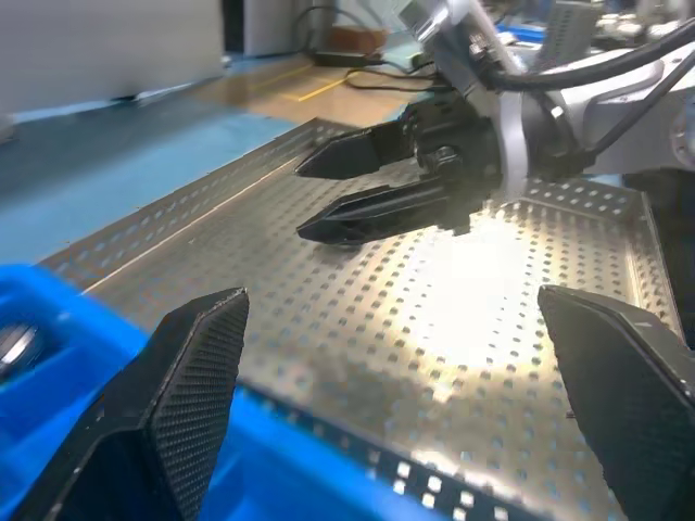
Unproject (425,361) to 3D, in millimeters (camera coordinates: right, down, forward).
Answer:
(51, 67, 284)

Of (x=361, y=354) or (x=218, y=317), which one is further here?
(x=361, y=354)

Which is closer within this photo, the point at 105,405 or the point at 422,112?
the point at 105,405

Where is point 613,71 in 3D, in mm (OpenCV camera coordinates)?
(98, -71, 156)

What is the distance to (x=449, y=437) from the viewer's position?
0.778 feet

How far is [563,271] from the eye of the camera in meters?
0.38

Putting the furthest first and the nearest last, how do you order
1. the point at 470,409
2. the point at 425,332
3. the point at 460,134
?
the point at 425,332 → the point at 470,409 → the point at 460,134

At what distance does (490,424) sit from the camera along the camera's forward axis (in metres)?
0.25

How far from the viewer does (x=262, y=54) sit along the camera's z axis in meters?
0.99

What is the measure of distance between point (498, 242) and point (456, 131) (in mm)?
224

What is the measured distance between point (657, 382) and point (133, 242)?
1.196 feet

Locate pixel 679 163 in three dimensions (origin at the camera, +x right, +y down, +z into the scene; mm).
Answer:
(170, -51, 216)

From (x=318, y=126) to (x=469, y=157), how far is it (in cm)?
39.5

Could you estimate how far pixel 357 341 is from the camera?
0.30 metres

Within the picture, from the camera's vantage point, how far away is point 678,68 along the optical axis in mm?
185

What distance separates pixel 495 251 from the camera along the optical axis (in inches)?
15.81

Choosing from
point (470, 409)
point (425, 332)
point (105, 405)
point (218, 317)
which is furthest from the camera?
point (425, 332)

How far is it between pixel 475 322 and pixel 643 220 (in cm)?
24.1

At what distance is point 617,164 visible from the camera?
227mm

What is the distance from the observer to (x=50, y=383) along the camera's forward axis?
0.699ft

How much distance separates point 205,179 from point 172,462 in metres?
0.38

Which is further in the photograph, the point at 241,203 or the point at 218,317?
the point at 241,203

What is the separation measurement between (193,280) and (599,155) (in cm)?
29.2
